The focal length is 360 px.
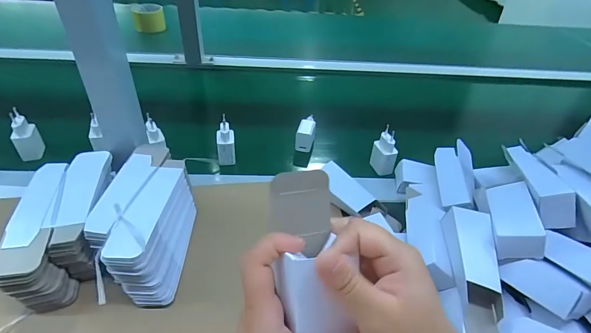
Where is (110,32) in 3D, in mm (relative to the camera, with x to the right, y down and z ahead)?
(-205, -148, 396)

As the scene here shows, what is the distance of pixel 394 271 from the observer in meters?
0.212

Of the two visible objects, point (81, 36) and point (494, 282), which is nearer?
point (494, 282)

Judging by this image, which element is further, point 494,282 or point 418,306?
point 494,282

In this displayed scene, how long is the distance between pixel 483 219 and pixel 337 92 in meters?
1.646

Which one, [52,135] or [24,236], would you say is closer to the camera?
[24,236]

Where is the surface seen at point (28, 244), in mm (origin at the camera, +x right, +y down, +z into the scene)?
(-259, 76, 348)

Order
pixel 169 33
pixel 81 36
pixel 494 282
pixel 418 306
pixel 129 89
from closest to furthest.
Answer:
pixel 418 306
pixel 494 282
pixel 81 36
pixel 129 89
pixel 169 33

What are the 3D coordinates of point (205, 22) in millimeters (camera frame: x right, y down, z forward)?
(-630, -1015, 2516)

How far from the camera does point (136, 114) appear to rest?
0.469 meters

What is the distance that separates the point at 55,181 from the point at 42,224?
64mm

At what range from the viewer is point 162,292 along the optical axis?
37.5 cm

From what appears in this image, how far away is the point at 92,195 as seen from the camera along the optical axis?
0.399m

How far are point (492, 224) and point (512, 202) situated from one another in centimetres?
4.6

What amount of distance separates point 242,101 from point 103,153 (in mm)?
449

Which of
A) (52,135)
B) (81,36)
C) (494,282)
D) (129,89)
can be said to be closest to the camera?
(494,282)

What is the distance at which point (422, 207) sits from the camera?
0.436m

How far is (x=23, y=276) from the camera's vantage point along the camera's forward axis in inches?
13.17

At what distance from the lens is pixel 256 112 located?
2.889ft

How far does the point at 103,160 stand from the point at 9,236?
0.134m

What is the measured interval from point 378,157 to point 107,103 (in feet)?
1.314

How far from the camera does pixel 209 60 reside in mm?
869

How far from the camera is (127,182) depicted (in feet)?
1.360
